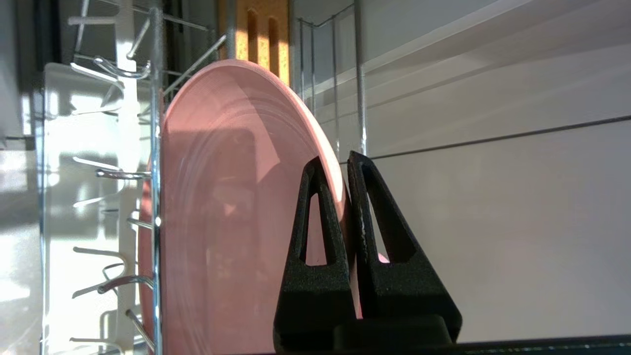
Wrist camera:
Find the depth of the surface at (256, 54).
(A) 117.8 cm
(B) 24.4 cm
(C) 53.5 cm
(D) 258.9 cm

(B)

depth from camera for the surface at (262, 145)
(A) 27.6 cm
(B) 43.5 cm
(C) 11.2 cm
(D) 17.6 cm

(D)

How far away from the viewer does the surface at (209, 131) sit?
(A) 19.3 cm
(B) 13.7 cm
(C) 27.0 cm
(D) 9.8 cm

(A)

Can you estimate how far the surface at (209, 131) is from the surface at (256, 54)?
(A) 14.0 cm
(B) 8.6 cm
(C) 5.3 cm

(B)

